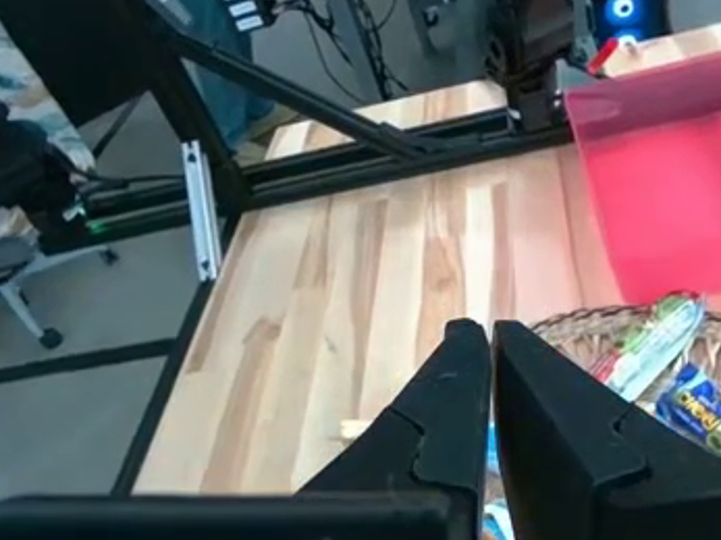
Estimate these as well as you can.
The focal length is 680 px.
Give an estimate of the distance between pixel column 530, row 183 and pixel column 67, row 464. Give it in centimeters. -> 159.0
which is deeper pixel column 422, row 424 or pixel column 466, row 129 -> pixel column 466, row 129
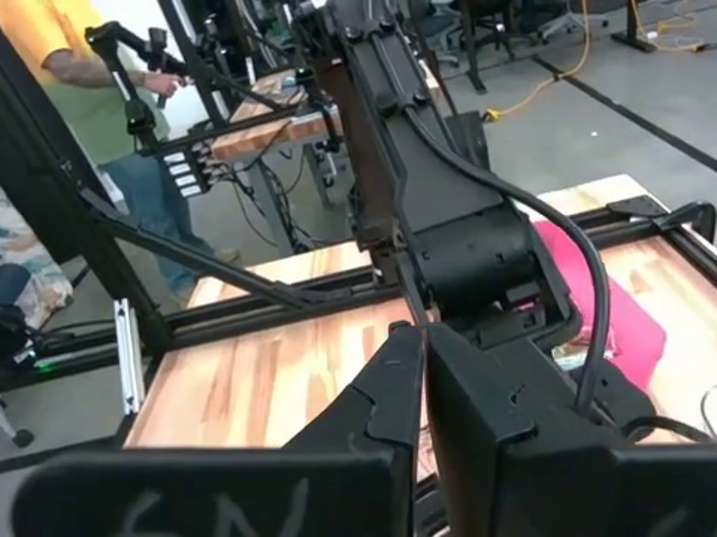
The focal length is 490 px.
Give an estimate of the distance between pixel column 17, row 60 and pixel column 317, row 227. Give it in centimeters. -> 210.5
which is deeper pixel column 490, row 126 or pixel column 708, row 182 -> pixel column 490, row 126
